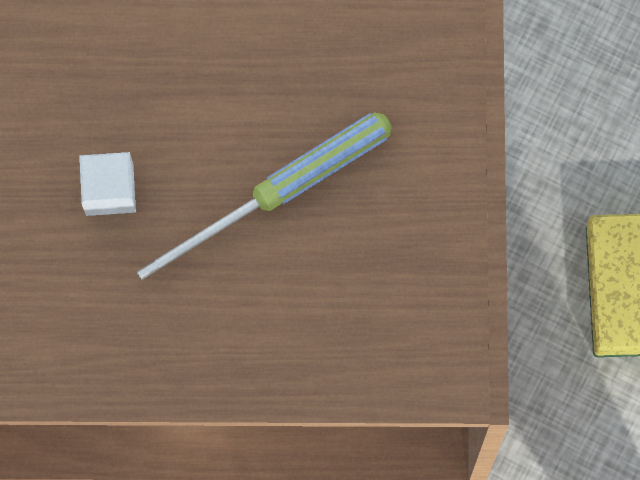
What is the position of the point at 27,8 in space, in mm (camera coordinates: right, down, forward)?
(-141, -112, 1170)

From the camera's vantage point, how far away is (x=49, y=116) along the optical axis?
3.795 feet

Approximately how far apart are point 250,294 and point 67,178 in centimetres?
10.4

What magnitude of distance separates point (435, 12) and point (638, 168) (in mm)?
567

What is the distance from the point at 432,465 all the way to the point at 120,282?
0.787 ft

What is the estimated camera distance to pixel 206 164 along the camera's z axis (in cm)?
115.0

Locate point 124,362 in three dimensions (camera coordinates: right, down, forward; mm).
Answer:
(-91, 57, 1127)

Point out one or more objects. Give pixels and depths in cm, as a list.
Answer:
- screwdriver [294, 179]: 113.4 cm

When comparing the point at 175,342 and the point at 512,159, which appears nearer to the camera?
the point at 175,342

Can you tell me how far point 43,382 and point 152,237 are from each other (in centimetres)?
8.5

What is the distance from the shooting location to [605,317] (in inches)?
65.04

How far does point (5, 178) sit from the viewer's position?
1.149m

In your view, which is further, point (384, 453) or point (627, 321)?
point (627, 321)

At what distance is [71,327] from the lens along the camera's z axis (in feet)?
3.711

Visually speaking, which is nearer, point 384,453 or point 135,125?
point 135,125

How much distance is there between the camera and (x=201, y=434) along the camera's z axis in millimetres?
1296

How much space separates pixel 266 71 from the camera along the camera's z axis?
45.74 inches

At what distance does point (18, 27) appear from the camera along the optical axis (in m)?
1.168
